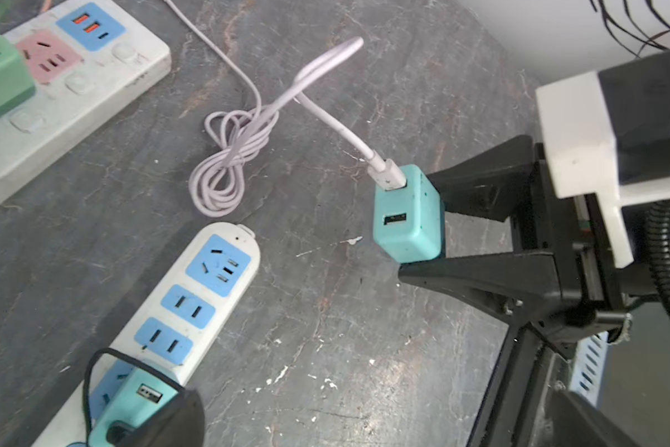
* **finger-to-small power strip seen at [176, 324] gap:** 0.213 metres.
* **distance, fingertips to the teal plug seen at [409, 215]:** 0.099 metres.
